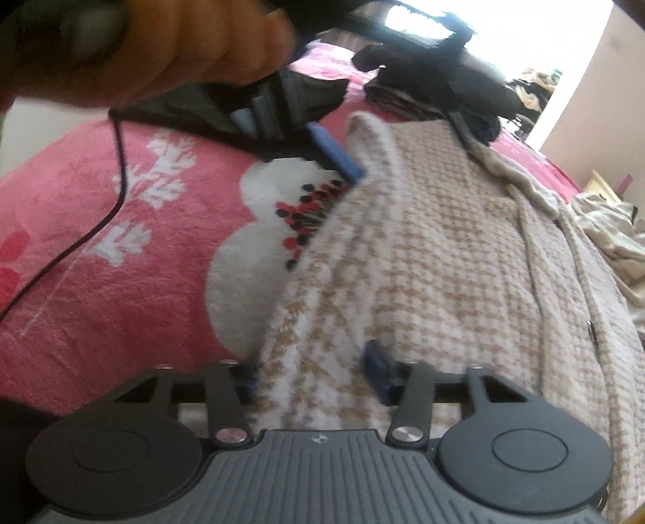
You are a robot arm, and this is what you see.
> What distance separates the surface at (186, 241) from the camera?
approx. 181 mm
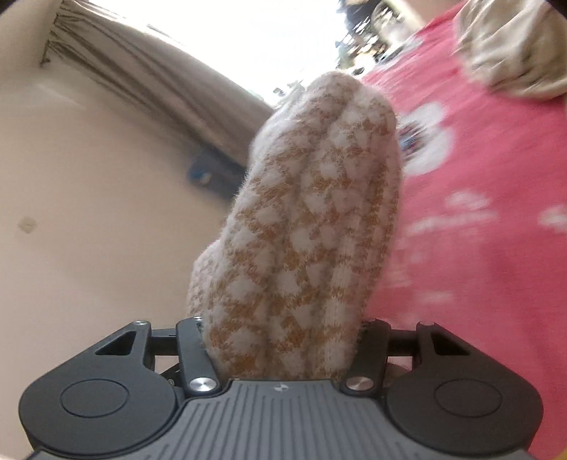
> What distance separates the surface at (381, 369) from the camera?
approx. 61 mm
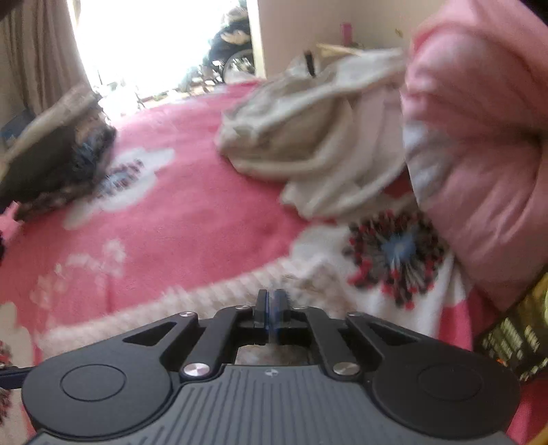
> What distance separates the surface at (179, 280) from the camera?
approx. 240 mm
